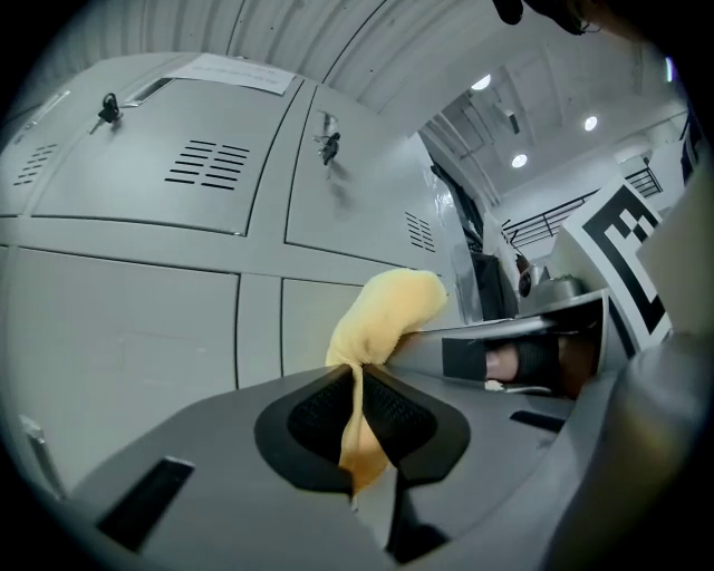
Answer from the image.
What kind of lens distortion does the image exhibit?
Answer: Fisheye distortion with dark corners
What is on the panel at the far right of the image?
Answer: It bears a black-and-white square-patterned marker.
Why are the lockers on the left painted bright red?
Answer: The lockers are not bright red; they are light grey.
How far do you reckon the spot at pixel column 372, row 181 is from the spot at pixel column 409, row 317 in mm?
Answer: roughly 214 millimetres
